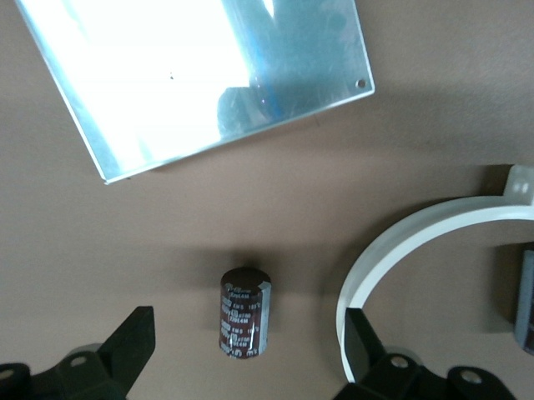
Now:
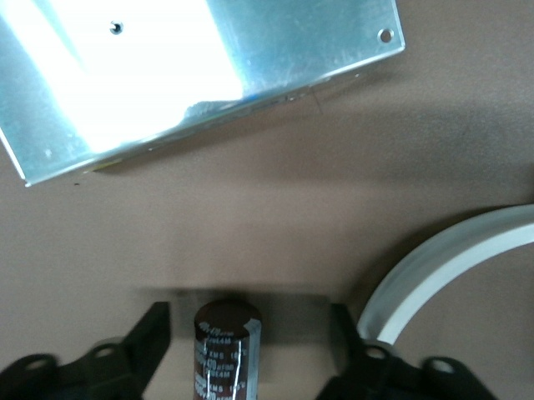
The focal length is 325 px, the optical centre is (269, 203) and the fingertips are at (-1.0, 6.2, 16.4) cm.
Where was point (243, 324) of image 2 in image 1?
[257, 285]
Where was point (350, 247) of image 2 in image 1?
[339, 227]
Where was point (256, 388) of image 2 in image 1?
[266, 330]
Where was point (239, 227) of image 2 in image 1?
[254, 212]
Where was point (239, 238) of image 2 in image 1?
[254, 220]
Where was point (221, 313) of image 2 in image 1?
[241, 277]
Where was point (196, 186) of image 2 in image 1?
[221, 180]
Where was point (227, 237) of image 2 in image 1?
[245, 220]
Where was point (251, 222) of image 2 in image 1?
[263, 209]
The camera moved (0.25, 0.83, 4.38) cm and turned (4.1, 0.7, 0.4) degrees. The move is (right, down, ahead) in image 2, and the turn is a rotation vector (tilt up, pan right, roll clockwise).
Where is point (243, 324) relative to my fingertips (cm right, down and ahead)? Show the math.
Match in image 1: (257, 285)
Lens distortion: small
Corrected for the turn = (257, 285) rotated by (-4.1, -0.7, -0.4) degrees = (253, 310)
Disparity in y = 310 - 324 = -14 px
Pixels from centre = 310 - 203 = 107 px
Depth = (focal length × move down - pixels from centre × move ahead) / disparity = (325 × 0.83 - 107 × 4.38) / (-14) = (269.75 - 468.66) / (-14) = -198.91 / (-14) = 14.2 cm
Right of the camera = (x - centre x) × depth / focal length = (243 - 269) × 14.2 / 325 = -1.1 cm
Down from the camera = (y - centre y) × depth / focal length = (324 - 203) × 14.2 / 325 = 5.3 cm
From the fingertips = (right, down, depth) - fingertips = (-1.1, 5.3, 14.2) - (-1.0, 6.2, 16.4) = (-0.1, -0.9, -2.2) cm
Between the fingers? maybe
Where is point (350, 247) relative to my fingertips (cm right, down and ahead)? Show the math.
Match in image 1: (339, 227)
Lens distortion: small
Corrected for the turn = (339, 227) rotated by (-4.1, -0.7, -0.4) degrees = (336, 250)
Disparity in x = 336 - 350 = -14 px
Pixels from centre = 336 - 269 = 67 px
Depth = (focal length × move right - pixels from centre × move ahead) / disparity = (325 × 0.25 - 67 × 4.38) / (-14) = (81.25 - 293.46) / (-14) = -212.21 / (-14) = 15.2 cm
Right of the camera = (x - centre x) × depth / focal length = (350 - 269) × 15.2 / 325 = 3.8 cm
Down from the camera = (y - centre y) × depth / focal length = (247 - 203) × 15.2 / 325 = 2.1 cm
From the fingertips = (right, down, depth) - fingertips = (3.8, 2.1, 15.2) - (-1.0, 6.2, 16.4) = (4.8, -4.1, -1.2) cm
Between the fingers? no
